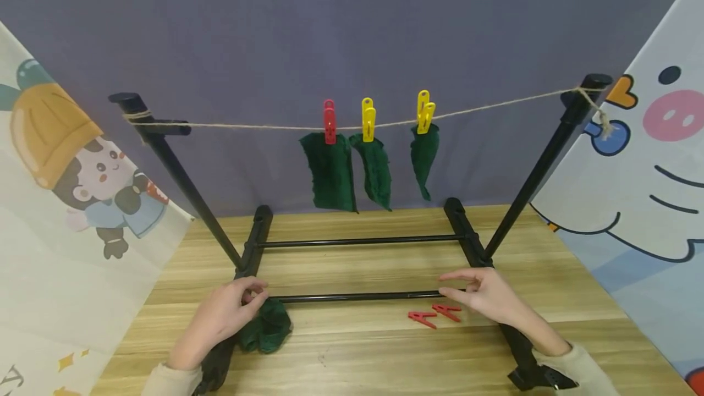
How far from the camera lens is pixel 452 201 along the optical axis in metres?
0.729

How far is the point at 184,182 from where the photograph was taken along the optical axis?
14.85 inches

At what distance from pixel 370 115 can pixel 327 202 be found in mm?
167

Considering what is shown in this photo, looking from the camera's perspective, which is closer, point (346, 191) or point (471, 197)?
point (346, 191)

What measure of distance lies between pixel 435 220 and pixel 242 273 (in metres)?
0.521

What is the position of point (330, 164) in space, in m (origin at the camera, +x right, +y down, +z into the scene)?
(-0.025, -0.051, 0.353)

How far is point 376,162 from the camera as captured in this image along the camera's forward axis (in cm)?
35.9

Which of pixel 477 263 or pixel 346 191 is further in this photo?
pixel 477 263

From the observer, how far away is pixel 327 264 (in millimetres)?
629

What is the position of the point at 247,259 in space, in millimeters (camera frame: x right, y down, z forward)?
(-235, 156, 592)

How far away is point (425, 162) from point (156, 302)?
2.096 ft

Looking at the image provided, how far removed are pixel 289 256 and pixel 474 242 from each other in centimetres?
45.5

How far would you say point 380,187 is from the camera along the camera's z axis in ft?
1.269

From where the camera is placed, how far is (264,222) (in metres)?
0.710

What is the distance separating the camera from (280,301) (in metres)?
0.512

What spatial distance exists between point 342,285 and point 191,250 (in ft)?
1.363

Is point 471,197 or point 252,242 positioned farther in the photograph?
point 471,197

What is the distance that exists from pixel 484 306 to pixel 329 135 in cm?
36.2

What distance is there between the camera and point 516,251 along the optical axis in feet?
2.100

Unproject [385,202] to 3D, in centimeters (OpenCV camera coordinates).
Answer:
(5.7, 0.8, 40.1)

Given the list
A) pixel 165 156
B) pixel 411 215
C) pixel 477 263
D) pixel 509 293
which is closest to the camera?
pixel 165 156

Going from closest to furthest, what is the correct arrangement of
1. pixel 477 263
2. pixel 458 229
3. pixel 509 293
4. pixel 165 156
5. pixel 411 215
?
1. pixel 165 156
2. pixel 509 293
3. pixel 477 263
4. pixel 458 229
5. pixel 411 215

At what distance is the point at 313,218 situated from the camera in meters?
0.741
